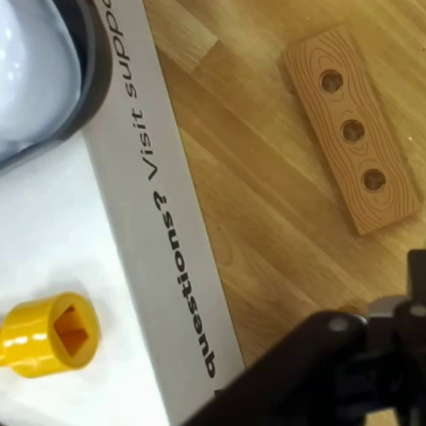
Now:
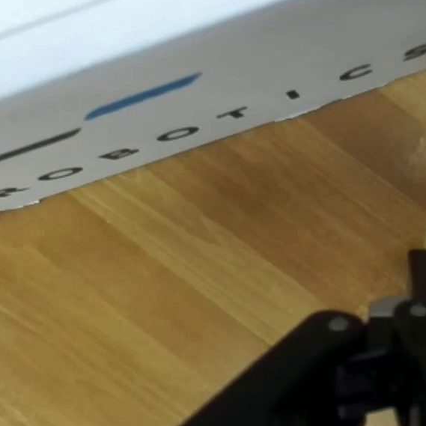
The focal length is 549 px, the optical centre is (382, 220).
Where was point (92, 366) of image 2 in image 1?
out of view
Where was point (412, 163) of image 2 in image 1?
out of view
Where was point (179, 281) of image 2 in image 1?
out of view
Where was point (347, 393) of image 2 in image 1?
on the gripper
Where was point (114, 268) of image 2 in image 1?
out of view
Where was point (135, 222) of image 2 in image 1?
out of view
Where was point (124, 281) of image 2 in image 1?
out of view
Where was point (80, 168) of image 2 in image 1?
out of view
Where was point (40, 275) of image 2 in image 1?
out of view
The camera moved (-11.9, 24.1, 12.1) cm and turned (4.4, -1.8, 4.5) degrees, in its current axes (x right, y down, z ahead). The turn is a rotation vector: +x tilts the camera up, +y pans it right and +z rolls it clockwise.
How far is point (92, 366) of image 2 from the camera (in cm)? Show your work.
Same point in image 1: out of view, so can't triangulate
Estimated depth ≈ 21.8 cm
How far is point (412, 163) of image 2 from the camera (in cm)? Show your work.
Same point in image 1: out of view, so can't triangulate
Estimated depth ≈ 21.2 cm
